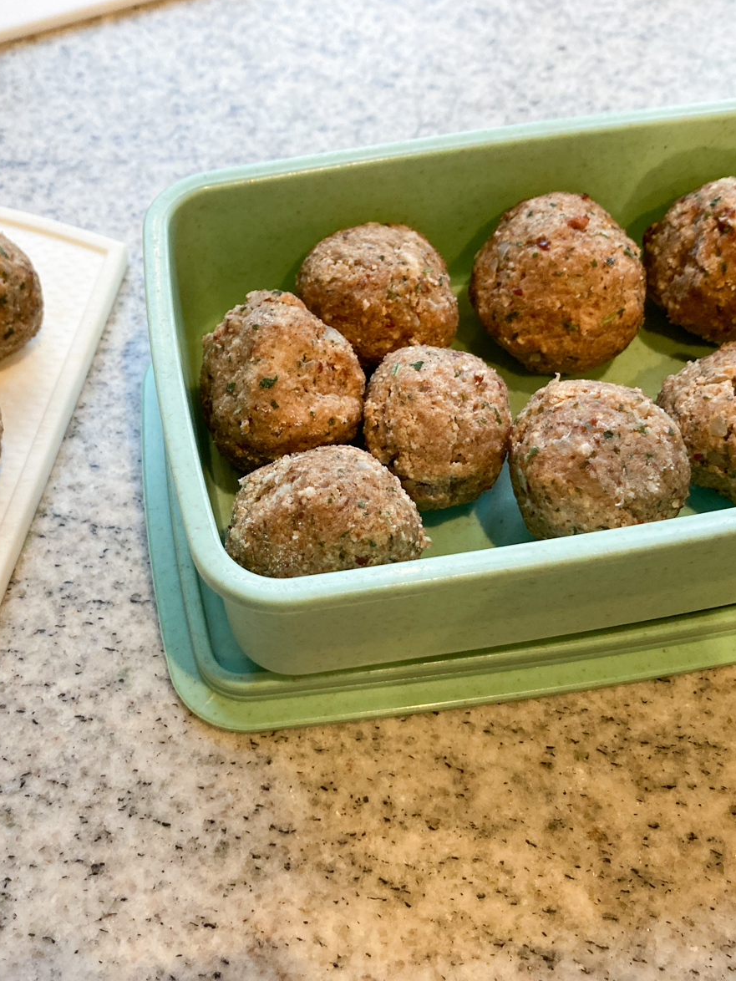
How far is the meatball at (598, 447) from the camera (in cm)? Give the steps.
Opposite edges: (508, 458), (688, 458)
Real size ~ 3.9 cm
Size in pixels = 688 - 508 = 180 px
Focal length ~ 1510 px
Distance = focal length * real size / size in pixels = 1510 * 3.9 / 180 = 32.7 cm
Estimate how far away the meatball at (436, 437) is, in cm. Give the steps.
Opposite edges: (436, 346), (436, 509)
Real size ~ 3.7 cm
Size in pixels = 509 - 346 = 163 px
Distance = focal length * real size / size in pixels = 1510 * 3.7 / 163 = 34.3 cm
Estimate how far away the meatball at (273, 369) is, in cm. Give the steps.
Opposite edges: (254, 290), (253, 469)
Real size ~ 4.1 cm
Size in pixels = sqrt((254 - 253)**2 + (469 - 290)**2) = 179 px
Distance = focal length * real size / size in pixels = 1510 * 4.1 / 179 = 34.6 cm
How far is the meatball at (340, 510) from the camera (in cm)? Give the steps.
Opposite edges: (226, 542), (419, 513)
Real size ~ 4.1 cm
Size in pixels = sqrt((419 - 226)**2 + (542 - 513)**2) = 195 px
Distance = focal length * real size / size in pixels = 1510 * 4.1 / 195 = 31.7 cm
